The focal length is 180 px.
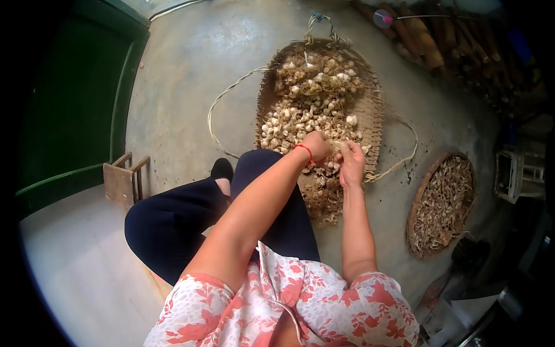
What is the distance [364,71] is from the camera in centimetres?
48.0

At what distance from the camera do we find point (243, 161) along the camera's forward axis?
40.0cm

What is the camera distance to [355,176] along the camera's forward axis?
40.4 centimetres

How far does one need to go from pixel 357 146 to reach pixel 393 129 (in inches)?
12.16

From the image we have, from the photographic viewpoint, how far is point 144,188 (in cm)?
66.7

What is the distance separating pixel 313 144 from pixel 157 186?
0.72m

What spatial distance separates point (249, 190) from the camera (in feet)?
0.91

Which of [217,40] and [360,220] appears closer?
[360,220]

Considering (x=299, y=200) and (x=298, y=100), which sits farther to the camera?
(x=298, y=100)

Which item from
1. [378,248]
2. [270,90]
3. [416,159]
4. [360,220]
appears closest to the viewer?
[360,220]

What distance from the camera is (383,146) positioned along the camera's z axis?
61.9 centimetres

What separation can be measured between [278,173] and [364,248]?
0.28 m

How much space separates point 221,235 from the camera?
0.733ft

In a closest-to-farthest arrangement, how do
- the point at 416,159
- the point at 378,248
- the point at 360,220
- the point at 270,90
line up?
the point at 360,220
the point at 270,90
the point at 416,159
the point at 378,248

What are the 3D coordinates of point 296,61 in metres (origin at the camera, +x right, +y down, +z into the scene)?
(0.030, -0.330, 0.457)

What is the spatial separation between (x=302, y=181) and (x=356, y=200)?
281 millimetres

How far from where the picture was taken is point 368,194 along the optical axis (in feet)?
2.19

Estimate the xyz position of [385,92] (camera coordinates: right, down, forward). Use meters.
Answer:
(0.396, -0.321, 0.586)

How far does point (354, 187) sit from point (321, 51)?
42.0 centimetres

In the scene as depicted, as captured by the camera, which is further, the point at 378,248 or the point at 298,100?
the point at 378,248

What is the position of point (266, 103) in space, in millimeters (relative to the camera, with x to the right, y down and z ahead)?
(-63, -218, 541)

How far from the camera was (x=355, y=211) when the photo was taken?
399 millimetres

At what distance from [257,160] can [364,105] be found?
428 millimetres
